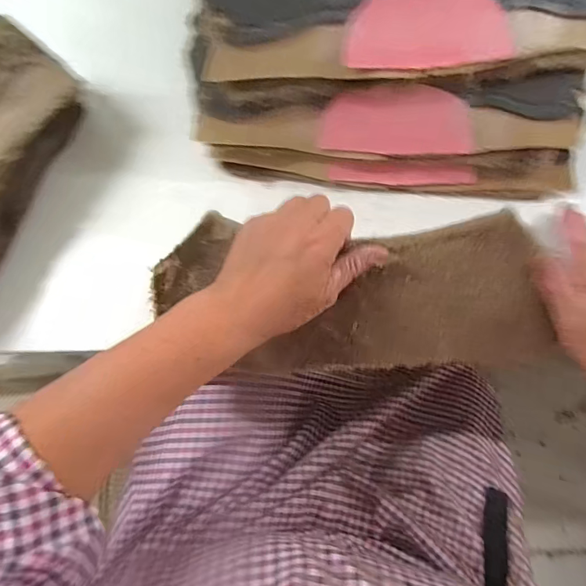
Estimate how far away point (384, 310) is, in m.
0.324
